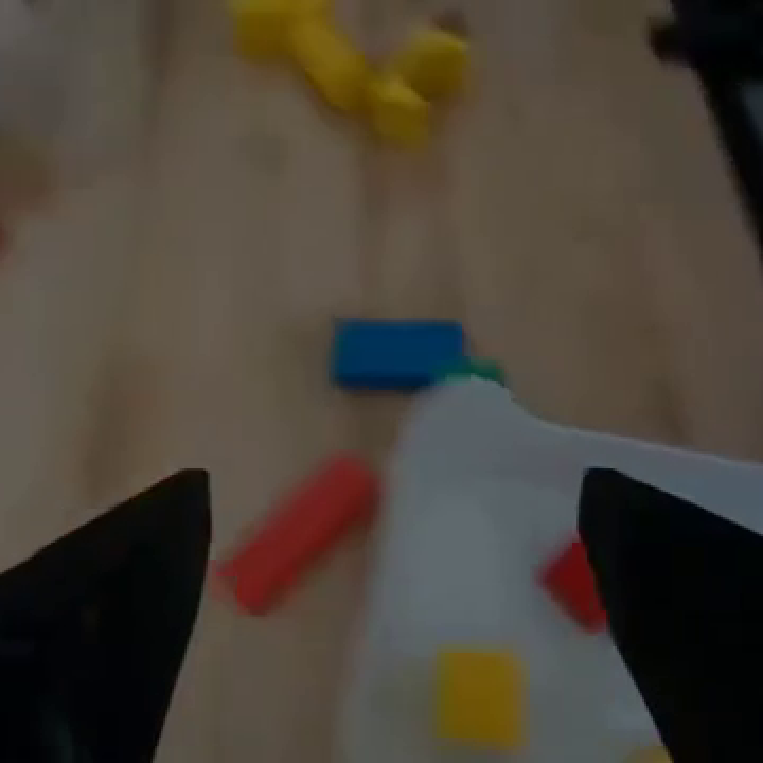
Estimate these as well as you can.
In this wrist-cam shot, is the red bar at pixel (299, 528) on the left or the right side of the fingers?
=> left
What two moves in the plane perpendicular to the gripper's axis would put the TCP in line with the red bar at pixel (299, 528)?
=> left: 28 mm; down: 100 mm
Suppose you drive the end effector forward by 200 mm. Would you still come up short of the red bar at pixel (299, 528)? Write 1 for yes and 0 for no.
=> 0
